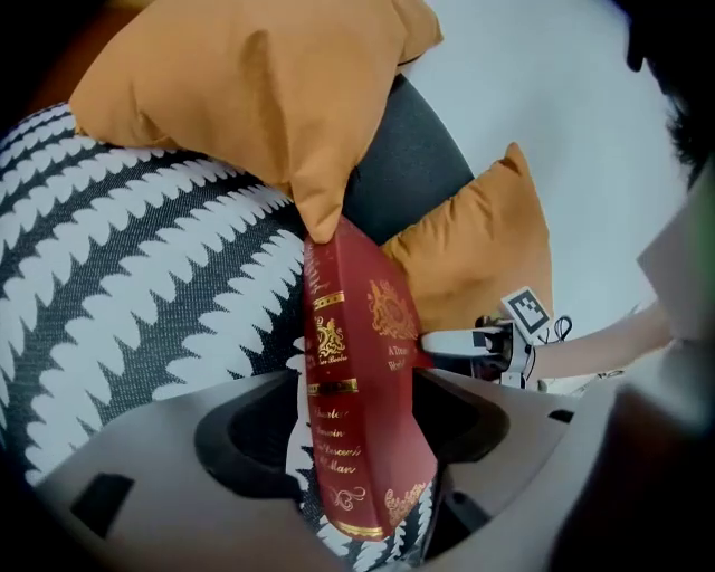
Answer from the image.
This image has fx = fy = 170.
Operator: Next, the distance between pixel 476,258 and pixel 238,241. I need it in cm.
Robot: About 33 cm.
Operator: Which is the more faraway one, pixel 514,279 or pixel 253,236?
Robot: The farther one is pixel 514,279.
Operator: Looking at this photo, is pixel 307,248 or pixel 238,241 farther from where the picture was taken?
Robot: Pixel 307,248 sits farther back.
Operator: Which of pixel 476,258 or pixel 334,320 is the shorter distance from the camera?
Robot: Pretty sure it's pixel 334,320.
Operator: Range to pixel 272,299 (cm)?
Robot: Roughly 13 cm.
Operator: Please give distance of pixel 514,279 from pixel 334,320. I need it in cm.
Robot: I'd say 34 cm.
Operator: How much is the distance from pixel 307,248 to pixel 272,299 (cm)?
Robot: Best guess: 6 cm.
